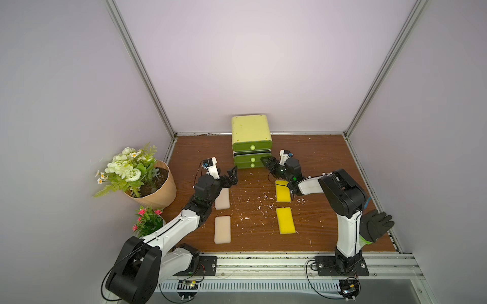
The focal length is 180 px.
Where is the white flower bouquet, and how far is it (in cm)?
(128, 170), 66.9 cm
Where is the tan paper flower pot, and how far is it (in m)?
(164, 196), 0.792 m
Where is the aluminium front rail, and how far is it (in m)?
(231, 267), 0.763 m
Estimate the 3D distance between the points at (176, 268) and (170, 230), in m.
0.168
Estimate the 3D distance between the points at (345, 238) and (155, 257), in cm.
56.7
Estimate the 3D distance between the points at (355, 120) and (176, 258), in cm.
117.7
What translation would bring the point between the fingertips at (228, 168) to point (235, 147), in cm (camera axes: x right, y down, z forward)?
2.5, -9.6, 7.0
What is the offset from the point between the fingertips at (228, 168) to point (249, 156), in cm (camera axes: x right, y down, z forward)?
9.8, -5.2, 11.1
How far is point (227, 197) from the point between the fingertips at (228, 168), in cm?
18.0
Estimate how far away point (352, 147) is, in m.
1.221
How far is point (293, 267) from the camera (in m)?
0.760
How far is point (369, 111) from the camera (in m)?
1.063
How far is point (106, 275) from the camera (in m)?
0.404
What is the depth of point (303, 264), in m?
0.768
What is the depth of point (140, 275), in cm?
40.7
